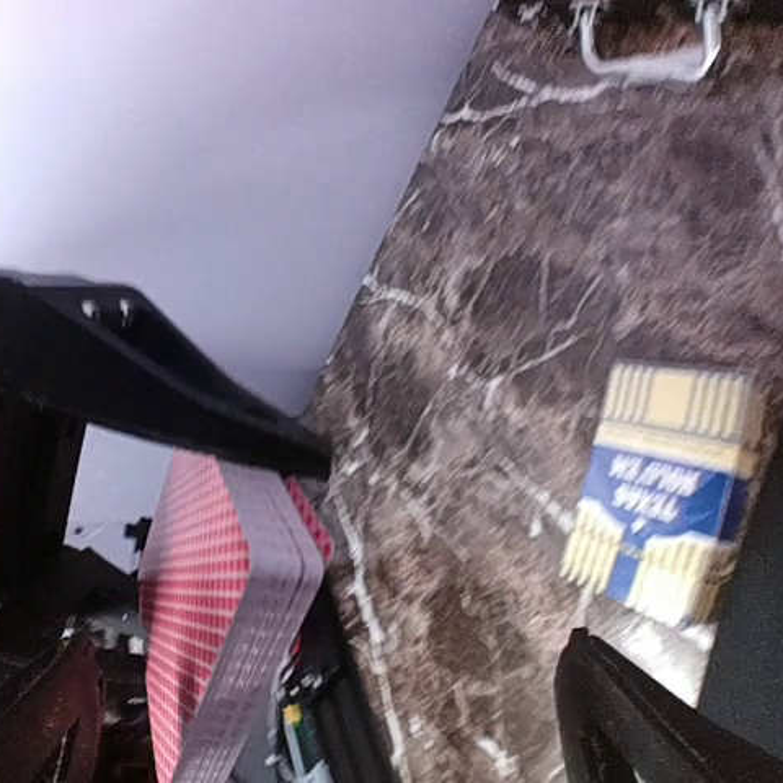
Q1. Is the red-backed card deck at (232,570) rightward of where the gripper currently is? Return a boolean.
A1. False

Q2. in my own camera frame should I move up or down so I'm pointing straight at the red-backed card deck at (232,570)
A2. Up.

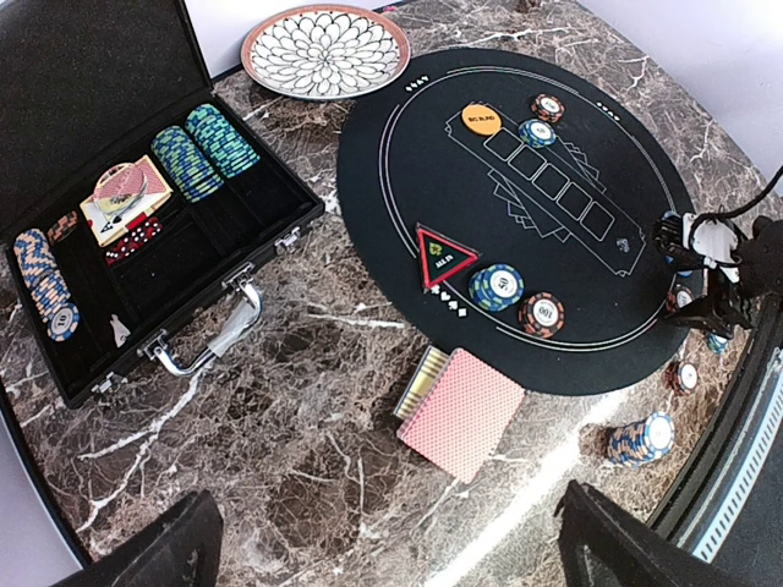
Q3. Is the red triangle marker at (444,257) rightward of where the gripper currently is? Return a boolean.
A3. True

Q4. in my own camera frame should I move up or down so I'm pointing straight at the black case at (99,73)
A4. Up.

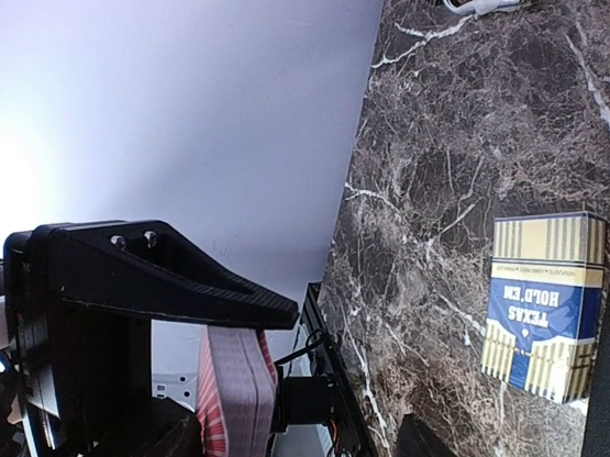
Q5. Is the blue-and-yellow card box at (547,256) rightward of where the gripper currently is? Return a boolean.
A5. True

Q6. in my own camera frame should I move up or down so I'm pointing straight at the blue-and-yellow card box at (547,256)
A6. Up.

